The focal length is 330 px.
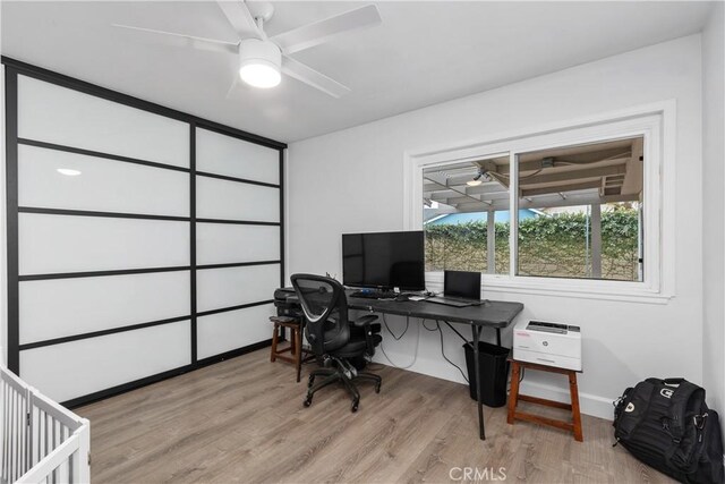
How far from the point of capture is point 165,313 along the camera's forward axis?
3.16m

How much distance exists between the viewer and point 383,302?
278cm

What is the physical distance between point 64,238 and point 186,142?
4.48 feet

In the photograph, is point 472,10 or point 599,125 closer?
point 472,10

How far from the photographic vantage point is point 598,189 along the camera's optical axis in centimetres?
258

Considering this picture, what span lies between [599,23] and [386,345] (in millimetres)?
3063

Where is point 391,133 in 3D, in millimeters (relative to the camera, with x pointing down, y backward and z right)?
(-1138, -3447, 302)

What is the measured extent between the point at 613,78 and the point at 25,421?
3.83 metres

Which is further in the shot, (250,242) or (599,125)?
(250,242)

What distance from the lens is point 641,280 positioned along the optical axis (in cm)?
236

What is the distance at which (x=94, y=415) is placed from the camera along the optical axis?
2.46 m

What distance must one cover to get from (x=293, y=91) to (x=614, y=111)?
8.09ft

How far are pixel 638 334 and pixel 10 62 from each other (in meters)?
4.74

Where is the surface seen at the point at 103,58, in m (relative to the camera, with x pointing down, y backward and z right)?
(-1.29, -2.32, -1.83)

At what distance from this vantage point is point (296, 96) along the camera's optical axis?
295cm

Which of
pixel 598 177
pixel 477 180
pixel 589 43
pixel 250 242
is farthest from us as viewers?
pixel 250 242

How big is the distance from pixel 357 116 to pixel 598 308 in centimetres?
273

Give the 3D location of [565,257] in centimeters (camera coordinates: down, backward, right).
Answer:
(13, -269, 166)

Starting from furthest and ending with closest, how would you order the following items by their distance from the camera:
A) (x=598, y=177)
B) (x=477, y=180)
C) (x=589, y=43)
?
(x=477, y=180), (x=598, y=177), (x=589, y=43)

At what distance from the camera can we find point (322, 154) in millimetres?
4031

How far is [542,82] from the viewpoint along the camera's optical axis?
2.62 meters

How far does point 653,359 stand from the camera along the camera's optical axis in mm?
2234

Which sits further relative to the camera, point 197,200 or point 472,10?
point 197,200
